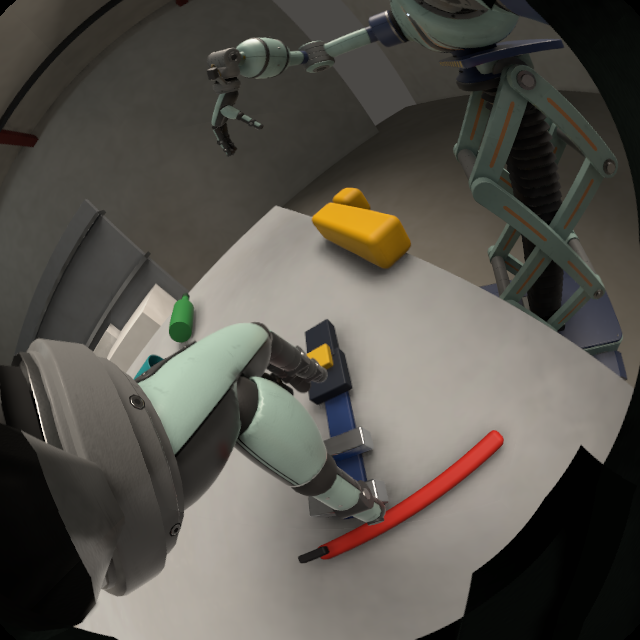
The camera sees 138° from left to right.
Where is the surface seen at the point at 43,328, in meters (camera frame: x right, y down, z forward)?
(-3.755, 0.115, 2.208)

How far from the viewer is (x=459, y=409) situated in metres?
0.194

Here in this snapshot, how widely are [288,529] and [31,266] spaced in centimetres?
608.9

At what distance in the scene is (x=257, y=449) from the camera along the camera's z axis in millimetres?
82

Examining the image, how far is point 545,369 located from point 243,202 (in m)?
4.706

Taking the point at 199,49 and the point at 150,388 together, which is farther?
the point at 199,49

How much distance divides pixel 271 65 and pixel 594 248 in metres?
1.597

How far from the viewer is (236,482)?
283 mm

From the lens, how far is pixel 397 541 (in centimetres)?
15.2

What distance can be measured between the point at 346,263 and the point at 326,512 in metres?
0.355

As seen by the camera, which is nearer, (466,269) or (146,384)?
(146,384)

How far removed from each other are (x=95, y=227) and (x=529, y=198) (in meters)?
3.529

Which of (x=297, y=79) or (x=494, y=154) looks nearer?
(x=494, y=154)

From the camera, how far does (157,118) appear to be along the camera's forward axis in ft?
9.273

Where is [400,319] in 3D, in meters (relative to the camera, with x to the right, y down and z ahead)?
(0.091, -0.001, 0.292)

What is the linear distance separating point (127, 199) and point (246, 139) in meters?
2.225

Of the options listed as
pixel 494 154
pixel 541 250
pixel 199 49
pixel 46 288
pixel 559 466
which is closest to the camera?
pixel 559 466

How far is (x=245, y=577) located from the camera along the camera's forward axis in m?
0.186

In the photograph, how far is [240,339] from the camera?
105 millimetres

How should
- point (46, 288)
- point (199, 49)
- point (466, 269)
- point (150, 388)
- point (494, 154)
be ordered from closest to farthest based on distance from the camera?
point (150, 388) → point (494, 154) → point (466, 269) → point (46, 288) → point (199, 49)

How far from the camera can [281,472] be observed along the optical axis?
0.087 m

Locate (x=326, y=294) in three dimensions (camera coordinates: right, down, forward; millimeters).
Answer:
(10, -39, 408)

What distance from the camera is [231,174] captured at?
381.1 cm
